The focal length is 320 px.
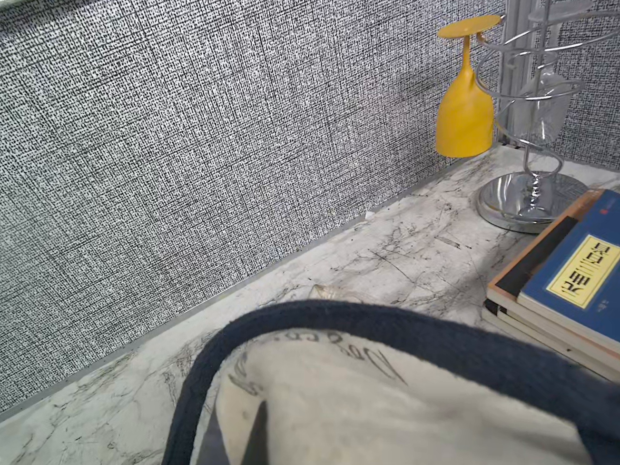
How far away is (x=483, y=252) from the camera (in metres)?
0.515

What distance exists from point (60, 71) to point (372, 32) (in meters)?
0.472

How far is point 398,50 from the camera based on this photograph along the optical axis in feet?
1.935

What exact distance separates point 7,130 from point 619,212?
28.21 inches

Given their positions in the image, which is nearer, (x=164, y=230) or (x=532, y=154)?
(x=164, y=230)

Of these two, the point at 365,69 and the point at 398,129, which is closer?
the point at 365,69

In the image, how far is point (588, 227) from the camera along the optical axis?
38.7 cm

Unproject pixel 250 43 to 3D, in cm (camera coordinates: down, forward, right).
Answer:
(-26.1, 46.1, -9.0)

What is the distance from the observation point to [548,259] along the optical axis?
14.42 inches

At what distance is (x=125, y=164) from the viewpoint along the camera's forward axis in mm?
433

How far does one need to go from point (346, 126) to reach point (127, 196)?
0.393 metres

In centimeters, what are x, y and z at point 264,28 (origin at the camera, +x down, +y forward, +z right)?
(-28.0, 46.3, -7.0)

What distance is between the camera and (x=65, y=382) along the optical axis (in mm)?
477

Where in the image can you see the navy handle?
(420, 326)

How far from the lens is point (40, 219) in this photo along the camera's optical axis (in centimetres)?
40.0

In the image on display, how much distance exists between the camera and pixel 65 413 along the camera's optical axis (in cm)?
42.0

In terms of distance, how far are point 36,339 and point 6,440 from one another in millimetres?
132

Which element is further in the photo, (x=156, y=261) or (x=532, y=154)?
(x=532, y=154)
